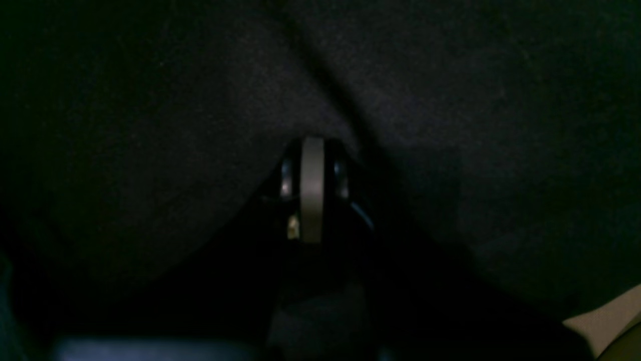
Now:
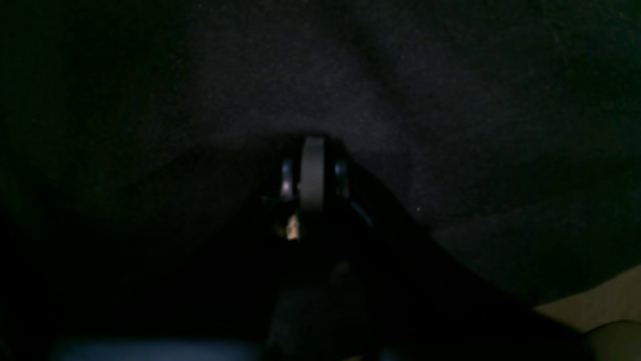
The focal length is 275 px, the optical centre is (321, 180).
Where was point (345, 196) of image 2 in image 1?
on the gripper
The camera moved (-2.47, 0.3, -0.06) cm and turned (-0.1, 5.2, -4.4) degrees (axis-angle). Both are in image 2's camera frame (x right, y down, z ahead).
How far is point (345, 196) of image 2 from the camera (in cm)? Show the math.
In image 1: it moves with the camera, so can't triangulate
Depth ≈ 8.1 cm
